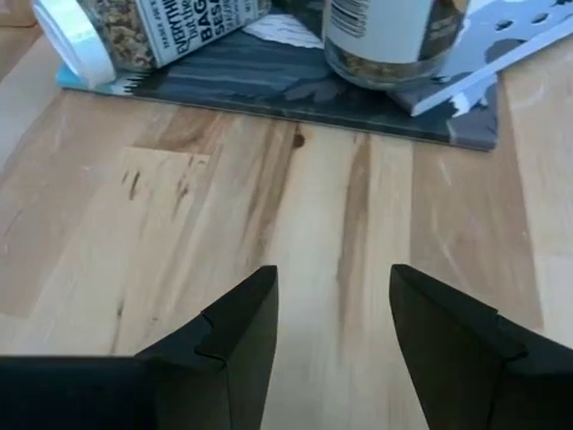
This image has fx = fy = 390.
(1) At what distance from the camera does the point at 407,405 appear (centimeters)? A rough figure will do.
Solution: 11 centimeters
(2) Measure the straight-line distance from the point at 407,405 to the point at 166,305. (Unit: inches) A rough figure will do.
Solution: 3 inches
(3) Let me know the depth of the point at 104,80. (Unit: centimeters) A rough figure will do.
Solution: 18 centimeters
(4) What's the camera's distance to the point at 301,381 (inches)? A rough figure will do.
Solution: 5 inches
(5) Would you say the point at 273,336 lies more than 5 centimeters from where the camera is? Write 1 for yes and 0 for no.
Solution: 1
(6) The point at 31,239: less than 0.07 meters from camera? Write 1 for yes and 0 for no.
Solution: 0
